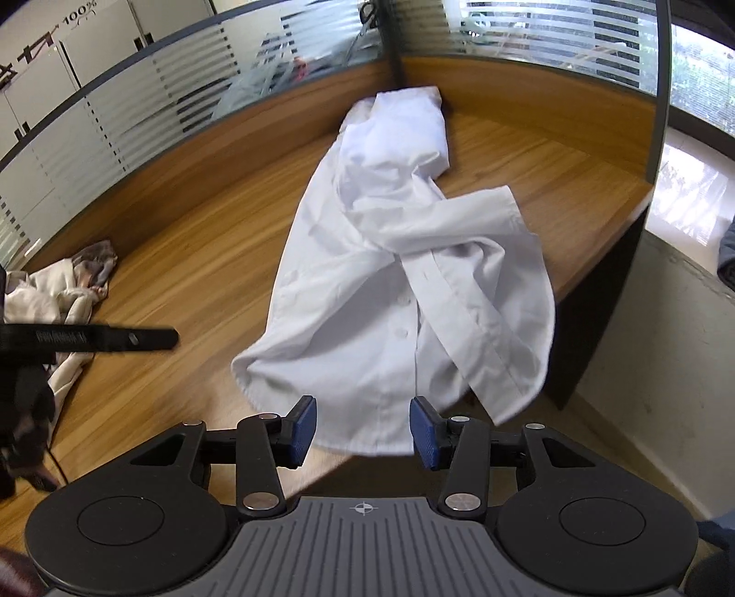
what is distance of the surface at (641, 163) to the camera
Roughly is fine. Close to 0.37m.
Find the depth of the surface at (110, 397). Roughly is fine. Roughly 0.34m.
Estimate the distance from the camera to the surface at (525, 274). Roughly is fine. Roughly 0.30m from the viewpoint.
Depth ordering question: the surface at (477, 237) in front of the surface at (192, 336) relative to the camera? yes
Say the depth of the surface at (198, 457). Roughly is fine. Roughly 0.07m.
